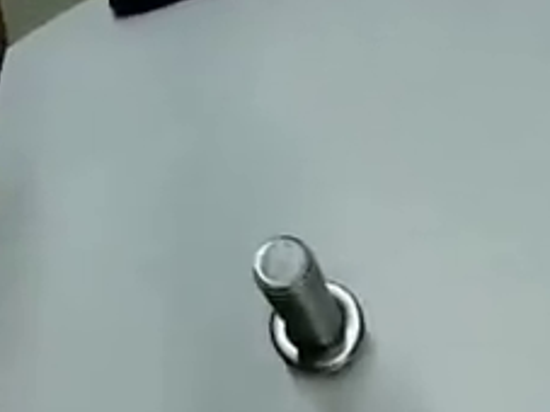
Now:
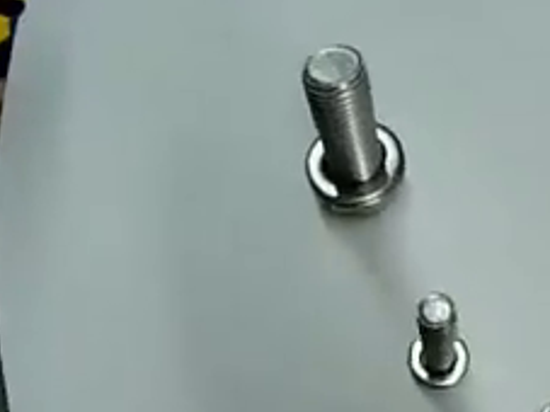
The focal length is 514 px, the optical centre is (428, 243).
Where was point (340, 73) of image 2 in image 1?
[289, 274]
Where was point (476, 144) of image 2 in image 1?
[437, 292]
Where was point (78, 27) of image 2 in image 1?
[47, 141]
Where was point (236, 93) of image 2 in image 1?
[201, 234]
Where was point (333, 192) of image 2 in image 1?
[296, 356]
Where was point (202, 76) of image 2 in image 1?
[167, 212]
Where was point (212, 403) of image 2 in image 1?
out of view
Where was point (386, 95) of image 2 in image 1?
[347, 240]
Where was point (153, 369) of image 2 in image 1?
out of view
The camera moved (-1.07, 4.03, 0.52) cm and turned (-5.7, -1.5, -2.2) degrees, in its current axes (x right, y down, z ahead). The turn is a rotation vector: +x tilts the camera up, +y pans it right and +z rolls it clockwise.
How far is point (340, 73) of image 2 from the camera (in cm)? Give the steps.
In image 1: (289, 274)
Lens distortion: too large to triangulate
Depth by eye ≈ 13.8 cm
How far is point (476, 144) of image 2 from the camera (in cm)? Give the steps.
In image 1: (437, 292)
Lens distortion: small
Corrected for the turn = (437, 292) rotated by (5.7, 1.5, 2.2) degrees = (450, 241)
Disparity in y = 241 - 144 = 97 px
Pixels from centre = 241 - 243 = -2 px
Depth = (focal length * move down - pixels from centre * move ahead) / disparity = (514 * 4.03 - (-2) * 0.52) / 97 = (2071.42 - (-1.04)) / 97 = 2072.46 / 97 = 21.4 cm
